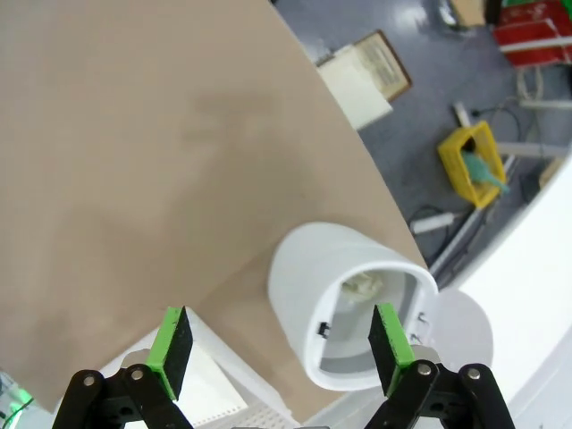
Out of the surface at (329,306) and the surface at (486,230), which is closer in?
surface at (329,306)
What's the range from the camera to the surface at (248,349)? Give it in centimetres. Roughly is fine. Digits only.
39
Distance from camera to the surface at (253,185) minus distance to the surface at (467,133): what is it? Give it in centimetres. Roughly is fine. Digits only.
-97
